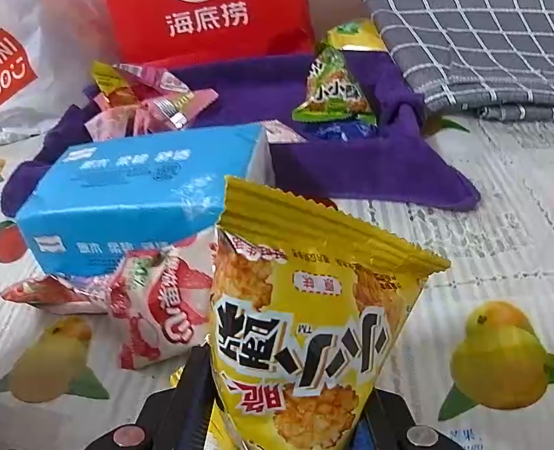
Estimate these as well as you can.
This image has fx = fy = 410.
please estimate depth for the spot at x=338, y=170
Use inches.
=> 10.7
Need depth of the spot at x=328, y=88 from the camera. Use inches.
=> 13.5
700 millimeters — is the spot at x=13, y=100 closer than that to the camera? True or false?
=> true
